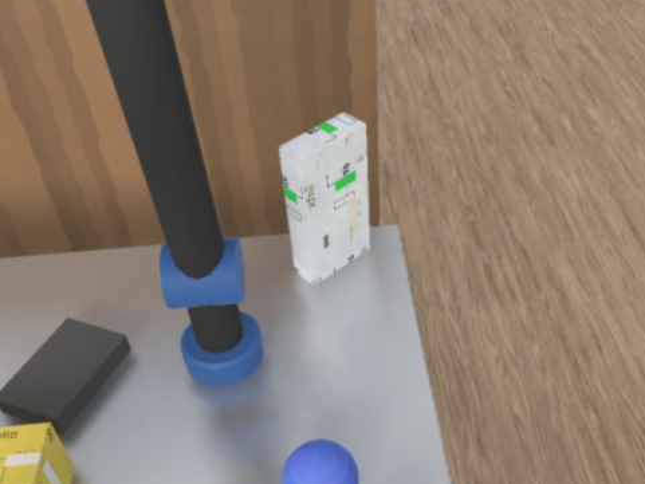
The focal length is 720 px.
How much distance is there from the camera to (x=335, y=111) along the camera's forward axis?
1.178 metres

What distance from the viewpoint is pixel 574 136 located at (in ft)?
7.058

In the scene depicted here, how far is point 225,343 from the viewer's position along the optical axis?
725 millimetres

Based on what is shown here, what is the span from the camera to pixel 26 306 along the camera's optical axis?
0.852 metres

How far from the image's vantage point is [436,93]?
7.837 ft

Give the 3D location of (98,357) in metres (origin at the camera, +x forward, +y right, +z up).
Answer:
(0.751, -0.230, -0.119)

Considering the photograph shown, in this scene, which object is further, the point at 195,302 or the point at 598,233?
the point at 598,233

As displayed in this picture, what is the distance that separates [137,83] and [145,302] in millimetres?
388

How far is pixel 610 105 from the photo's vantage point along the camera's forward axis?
226.9 cm

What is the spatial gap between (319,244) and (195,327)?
17.6 cm

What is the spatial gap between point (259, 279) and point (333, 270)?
0.289 ft

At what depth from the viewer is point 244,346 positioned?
0.735 metres

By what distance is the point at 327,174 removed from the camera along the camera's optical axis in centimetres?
76.6

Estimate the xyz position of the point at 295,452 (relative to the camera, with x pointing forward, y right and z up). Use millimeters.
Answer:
(611, -23, -179)

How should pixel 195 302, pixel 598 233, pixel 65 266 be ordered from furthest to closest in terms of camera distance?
pixel 598 233 → pixel 65 266 → pixel 195 302

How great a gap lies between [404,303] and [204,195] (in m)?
0.303

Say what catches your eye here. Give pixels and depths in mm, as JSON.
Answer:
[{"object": "box", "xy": [326, 196], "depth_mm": 781}, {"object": "ball", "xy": [319, 479], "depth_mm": 584}]
